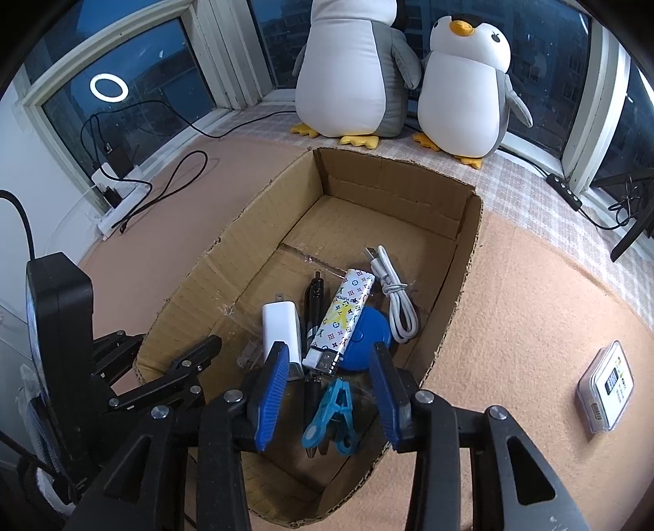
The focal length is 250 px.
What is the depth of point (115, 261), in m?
0.30
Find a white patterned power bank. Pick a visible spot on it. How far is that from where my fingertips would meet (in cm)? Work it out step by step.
Where the fingertips would meet: at (330, 352), depth ≈ 12.9 cm
White patterned power bank: at (325, 353), depth ≈ 16.1 cm
Forward = object depth − fingertip depth = 16.1 − 12.9 = 3.2 cm
Right of the fingertips ≈ -0.3 cm
Down from the fingertips ≈ 0.9 cm
Straight-line distance = √(forward² + right² + down²) = √(3.2² + (-0.3)² + 0.9²) = 3.3 cm
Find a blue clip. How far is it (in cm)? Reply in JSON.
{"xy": [334, 406], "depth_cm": 14.5}
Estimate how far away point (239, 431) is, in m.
0.06
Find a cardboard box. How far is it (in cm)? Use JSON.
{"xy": [334, 203], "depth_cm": 25.8}
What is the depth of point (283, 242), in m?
0.24
